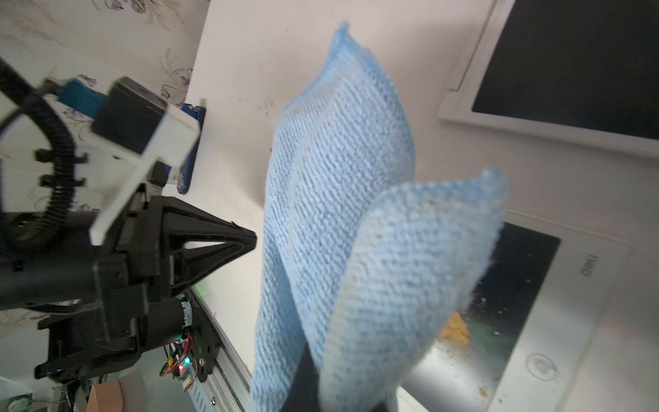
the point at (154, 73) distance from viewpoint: 49 cm.
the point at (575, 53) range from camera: 14 cm.
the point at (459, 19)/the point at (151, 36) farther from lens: The point at (151, 36).
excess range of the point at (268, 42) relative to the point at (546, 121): 19 cm.
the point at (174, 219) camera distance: 18 cm.
